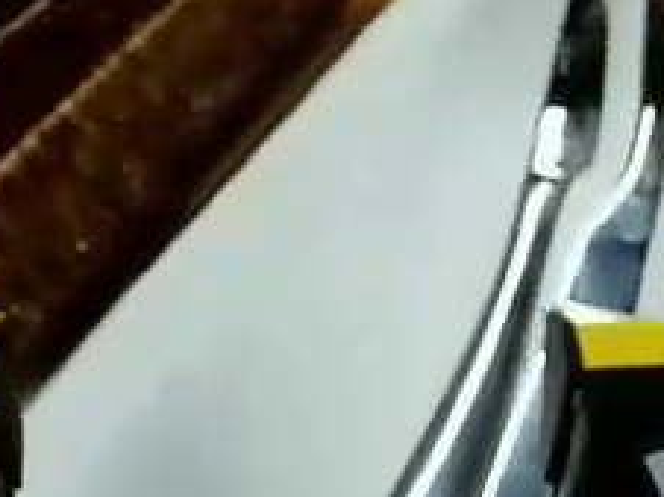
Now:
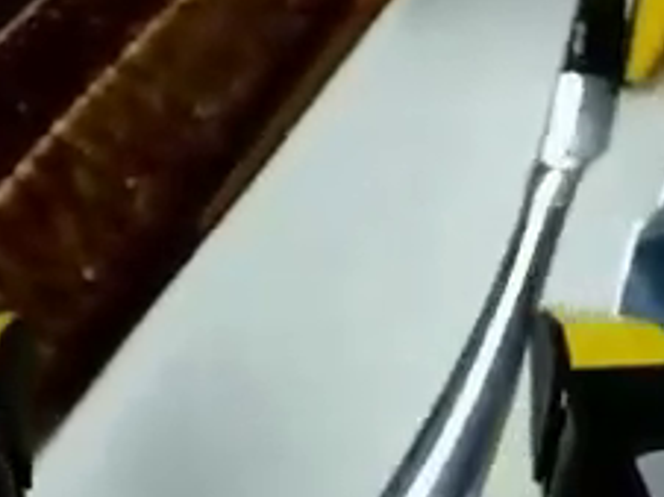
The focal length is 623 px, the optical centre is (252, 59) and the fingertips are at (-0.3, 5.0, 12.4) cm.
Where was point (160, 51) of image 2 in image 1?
[161, 45]
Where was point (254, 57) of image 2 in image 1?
[248, 58]
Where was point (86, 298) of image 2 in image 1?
[78, 269]
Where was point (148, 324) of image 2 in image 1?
[134, 297]
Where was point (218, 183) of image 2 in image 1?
[205, 173]
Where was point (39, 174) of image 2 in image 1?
[44, 149]
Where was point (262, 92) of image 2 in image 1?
[253, 92]
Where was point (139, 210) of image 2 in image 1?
[133, 191]
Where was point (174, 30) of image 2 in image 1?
[176, 27]
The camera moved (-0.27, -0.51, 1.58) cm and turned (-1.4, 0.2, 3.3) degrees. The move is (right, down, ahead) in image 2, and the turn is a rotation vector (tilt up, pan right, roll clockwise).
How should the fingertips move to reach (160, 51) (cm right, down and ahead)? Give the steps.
Same point in image 1: (161, 45)
Lens distortion: small
Without the rotation = (161, 45) rotated by (1.4, -0.2, -3.3) degrees = (158, 35)
Shift in y = 35 - 51 = -16 px
Pixels from centre = 35 - 59 = -24 px
Depth = (focal length * move down - pixels from centre * move ahead) / shift = (623 * (-0.51) - (-24) * 1.58) / (-16) = (-317.73 - (-37.92)) / (-16) = -279.81 / (-16) = 17.5 cm
Right of the camera = (x - centre x) * depth / focal length = (160 - 252) * 17.5 / 623 = -2.6 cm
Down from the camera = (y - centre y) * depth / focal length = (51 - 59) * 17.5 / 623 = -0.2 cm
Offset = (right, down, depth) - fingertips = (-2.6, -0.2, 17.5) - (-0.3, 5.0, 12.4) = (-2.3, -5.2, 5.1) cm
Between the fingers? no
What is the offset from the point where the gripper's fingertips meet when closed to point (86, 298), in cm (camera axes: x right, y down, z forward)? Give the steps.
Same point in image 1: (78, 269)
Lens distortion: too large to triangulate
Depth by eye: about 15.4 cm
Right of the camera: about -4.4 cm
Down from the camera: about 6.4 cm
Offset = (right, down, depth) - fingertips = (-4.4, 6.4, 15.4) - (-0.3, 5.0, 12.4) = (-4.1, 1.4, 3.0) cm
Between the fingers? no
